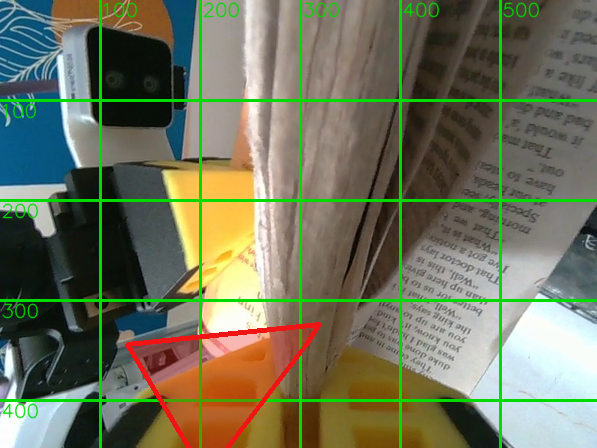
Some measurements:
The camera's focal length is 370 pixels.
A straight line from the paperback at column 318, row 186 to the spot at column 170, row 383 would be 0.05 m long.
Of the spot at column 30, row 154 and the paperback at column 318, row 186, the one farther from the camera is the spot at column 30, row 154.
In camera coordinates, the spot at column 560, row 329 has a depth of 0.35 m.
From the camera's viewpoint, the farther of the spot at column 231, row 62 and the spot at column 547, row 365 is the spot at column 231, row 62.
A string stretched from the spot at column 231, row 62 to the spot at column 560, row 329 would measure 0.60 m.
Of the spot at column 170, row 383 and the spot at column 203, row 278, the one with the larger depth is the spot at column 203, row 278.
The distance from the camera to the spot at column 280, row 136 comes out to 0.05 m.
